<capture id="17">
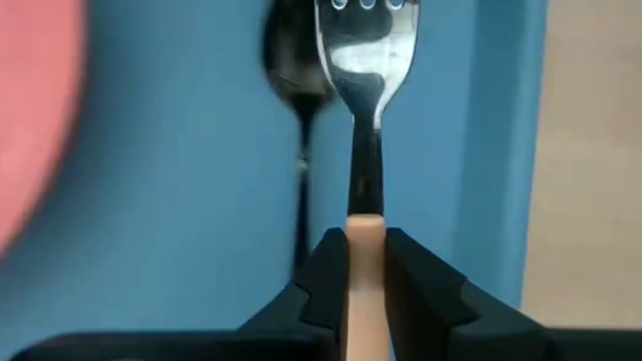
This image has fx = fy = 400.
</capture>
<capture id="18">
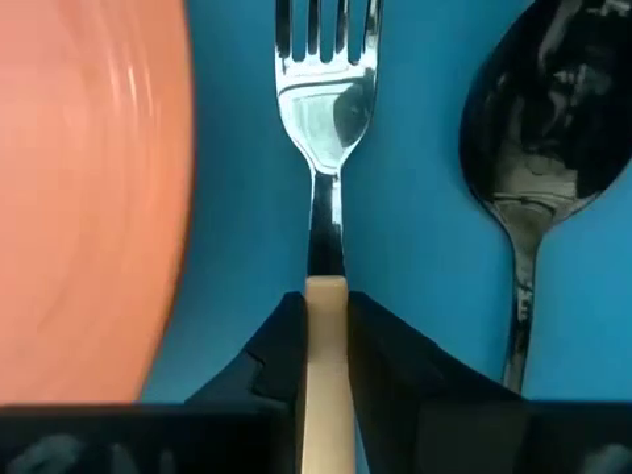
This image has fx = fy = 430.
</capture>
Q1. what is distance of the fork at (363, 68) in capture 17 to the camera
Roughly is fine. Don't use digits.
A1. Eleven centimetres.

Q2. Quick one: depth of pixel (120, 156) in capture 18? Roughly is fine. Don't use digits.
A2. Eleven centimetres.

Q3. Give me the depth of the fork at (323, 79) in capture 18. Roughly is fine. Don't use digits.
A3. Eleven centimetres.

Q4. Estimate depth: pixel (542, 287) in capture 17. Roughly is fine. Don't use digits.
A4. Seventeen centimetres.

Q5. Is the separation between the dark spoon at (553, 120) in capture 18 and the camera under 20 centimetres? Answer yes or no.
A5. Yes.

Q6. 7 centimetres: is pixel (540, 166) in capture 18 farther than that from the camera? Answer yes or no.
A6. Yes.

